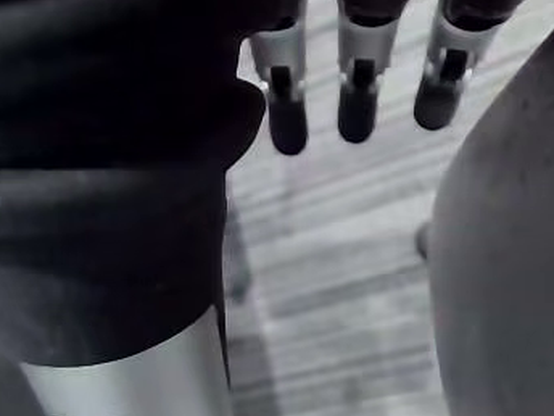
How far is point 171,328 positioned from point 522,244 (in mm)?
69

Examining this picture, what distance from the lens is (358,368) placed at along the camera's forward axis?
646 millimetres

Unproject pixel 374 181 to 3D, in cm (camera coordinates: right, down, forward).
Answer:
(13.6, -3.7, 65.8)

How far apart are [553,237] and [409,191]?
1.828ft

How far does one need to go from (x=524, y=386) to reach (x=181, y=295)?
0.072 metres

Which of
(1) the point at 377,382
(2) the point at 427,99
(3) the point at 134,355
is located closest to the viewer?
(3) the point at 134,355

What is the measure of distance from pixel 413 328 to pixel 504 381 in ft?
1.789

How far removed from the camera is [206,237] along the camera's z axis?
70 mm

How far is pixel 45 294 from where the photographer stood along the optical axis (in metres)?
0.061

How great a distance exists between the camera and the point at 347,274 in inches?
26.26

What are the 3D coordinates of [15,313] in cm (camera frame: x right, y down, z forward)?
(-3.1, 1.3, 6.3)

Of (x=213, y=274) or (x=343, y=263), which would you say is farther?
(x=343, y=263)

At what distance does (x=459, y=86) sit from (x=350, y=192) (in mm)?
534

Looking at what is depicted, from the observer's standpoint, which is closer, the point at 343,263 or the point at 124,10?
the point at 124,10

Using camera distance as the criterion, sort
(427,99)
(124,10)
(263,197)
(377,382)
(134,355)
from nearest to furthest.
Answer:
1. (124,10)
2. (134,355)
3. (427,99)
4. (377,382)
5. (263,197)

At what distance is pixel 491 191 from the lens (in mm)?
102

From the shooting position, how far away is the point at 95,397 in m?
0.070

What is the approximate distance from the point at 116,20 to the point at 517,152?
0.264 feet

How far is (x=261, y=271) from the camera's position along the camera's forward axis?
2.419 ft

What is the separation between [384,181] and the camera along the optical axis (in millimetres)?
651

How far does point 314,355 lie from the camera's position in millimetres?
681

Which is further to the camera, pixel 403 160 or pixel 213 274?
pixel 403 160

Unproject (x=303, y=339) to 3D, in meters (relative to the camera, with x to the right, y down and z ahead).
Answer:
(0.040, 0.187, 0.693)
